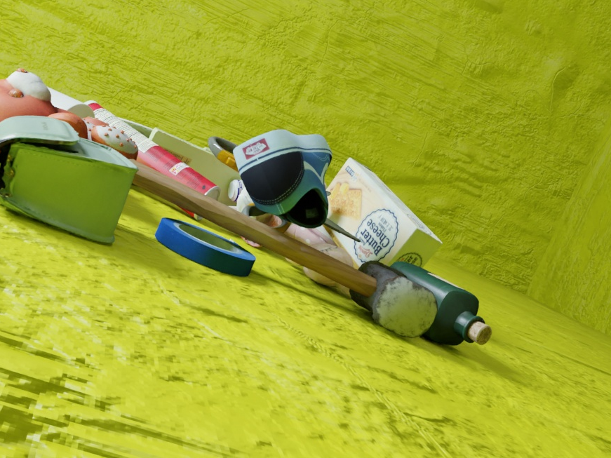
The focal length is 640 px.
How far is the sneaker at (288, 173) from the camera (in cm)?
69.2
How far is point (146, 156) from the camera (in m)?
0.81
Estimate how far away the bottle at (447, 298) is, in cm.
69.0
